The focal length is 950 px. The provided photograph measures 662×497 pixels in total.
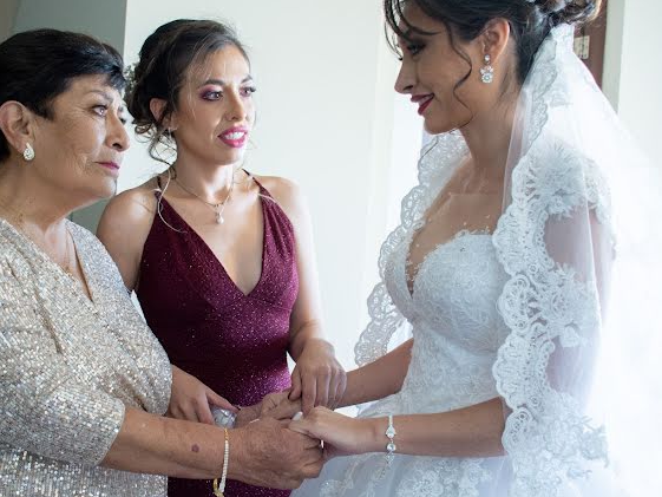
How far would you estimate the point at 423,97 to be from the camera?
1.70 meters

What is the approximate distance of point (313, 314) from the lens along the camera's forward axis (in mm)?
2329

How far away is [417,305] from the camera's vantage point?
5.68ft

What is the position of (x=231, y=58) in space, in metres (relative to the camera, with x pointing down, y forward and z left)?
(-0.43, 2.18, 0.23)

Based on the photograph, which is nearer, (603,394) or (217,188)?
(603,394)

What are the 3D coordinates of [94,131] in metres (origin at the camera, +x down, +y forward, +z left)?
(-0.20, 1.62, 0.40)

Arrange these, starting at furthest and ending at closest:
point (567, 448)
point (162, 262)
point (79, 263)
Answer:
1. point (162, 262)
2. point (79, 263)
3. point (567, 448)

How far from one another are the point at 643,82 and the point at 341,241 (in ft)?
6.12

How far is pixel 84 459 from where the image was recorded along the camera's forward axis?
145 cm

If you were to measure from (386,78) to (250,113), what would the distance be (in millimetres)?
1262

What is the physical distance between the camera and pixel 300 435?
5.47 feet

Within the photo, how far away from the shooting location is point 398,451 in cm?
159

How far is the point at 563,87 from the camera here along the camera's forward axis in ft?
5.00

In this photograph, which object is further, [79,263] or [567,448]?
[79,263]

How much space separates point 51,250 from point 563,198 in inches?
33.9

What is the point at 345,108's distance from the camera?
3108mm

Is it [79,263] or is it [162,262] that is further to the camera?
[162,262]

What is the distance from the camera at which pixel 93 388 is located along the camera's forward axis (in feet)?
4.92

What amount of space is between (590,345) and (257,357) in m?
0.96

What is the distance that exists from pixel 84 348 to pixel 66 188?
279 millimetres

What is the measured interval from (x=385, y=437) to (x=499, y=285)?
32 centimetres

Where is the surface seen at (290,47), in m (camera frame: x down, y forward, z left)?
(-0.64, 3.02, 0.13)

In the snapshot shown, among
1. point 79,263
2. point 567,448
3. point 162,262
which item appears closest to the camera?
point 567,448
